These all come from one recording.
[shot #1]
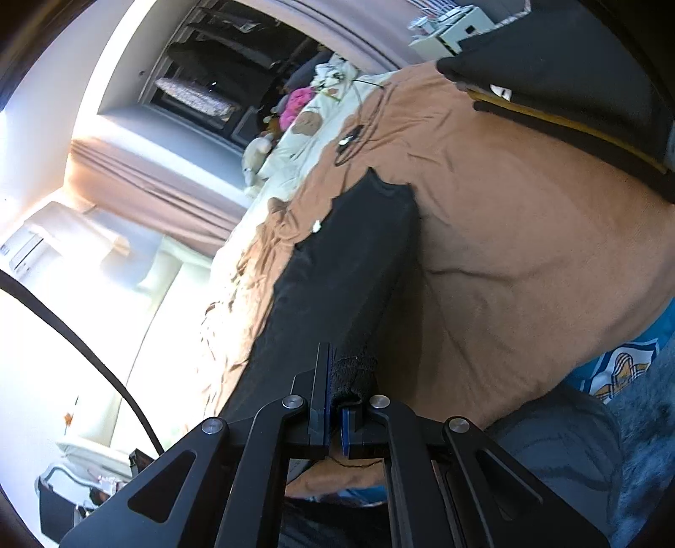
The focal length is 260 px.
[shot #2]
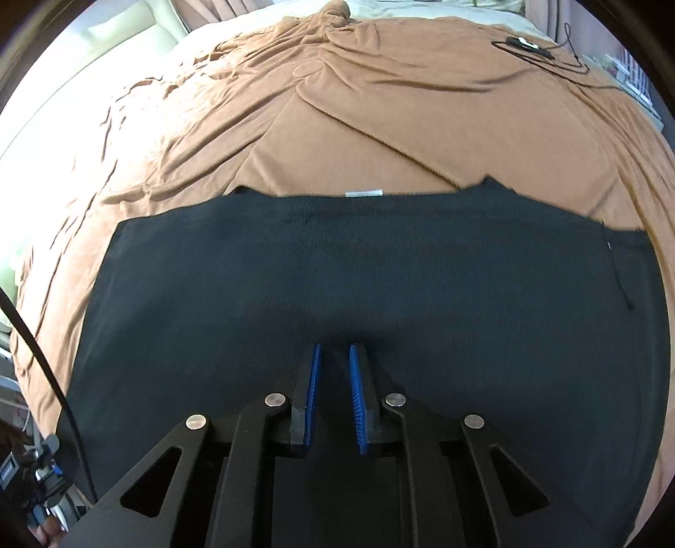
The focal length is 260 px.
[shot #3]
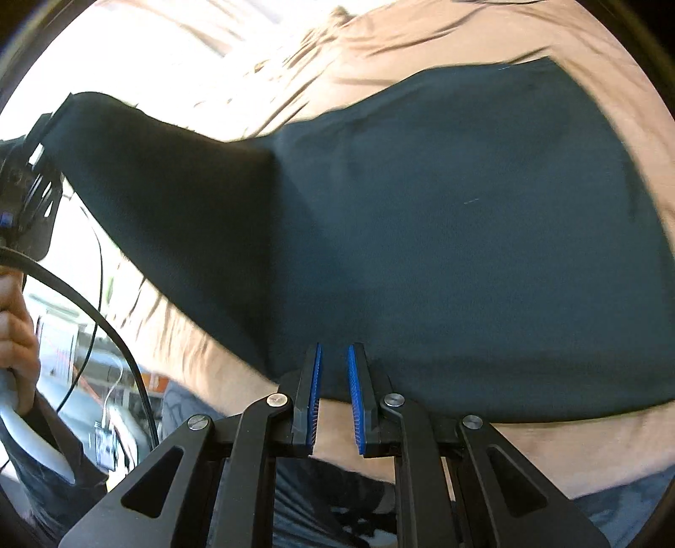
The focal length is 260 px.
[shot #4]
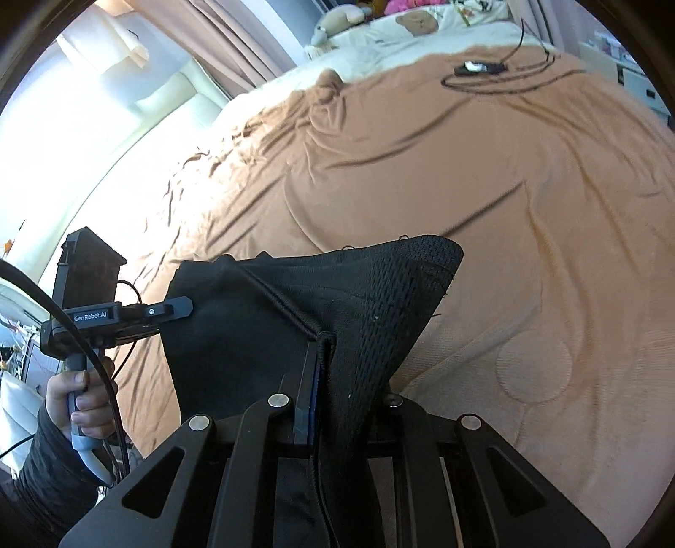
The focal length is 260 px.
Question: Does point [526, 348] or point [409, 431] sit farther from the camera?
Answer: point [526, 348]

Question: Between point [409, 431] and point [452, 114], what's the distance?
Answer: 31.1 cm

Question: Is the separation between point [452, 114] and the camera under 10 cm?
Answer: nope

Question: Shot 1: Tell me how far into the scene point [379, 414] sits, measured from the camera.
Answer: 7.6 cm

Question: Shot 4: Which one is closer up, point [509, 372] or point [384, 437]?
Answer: point [384, 437]

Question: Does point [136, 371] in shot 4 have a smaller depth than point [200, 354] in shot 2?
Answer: nope

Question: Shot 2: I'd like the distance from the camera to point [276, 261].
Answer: 15.2 cm

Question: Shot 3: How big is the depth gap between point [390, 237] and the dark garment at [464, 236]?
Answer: 2.3 cm

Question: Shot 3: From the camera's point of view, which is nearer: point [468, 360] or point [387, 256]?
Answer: point [468, 360]

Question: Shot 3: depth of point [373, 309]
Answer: 14.2 cm

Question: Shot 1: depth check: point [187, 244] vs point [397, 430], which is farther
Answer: point [187, 244]

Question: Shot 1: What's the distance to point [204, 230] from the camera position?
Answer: 150.9 cm

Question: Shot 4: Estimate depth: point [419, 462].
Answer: 5.2 cm

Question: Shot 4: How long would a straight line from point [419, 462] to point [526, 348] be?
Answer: 11.4 cm

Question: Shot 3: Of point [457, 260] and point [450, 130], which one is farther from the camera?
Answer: point [450, 130]

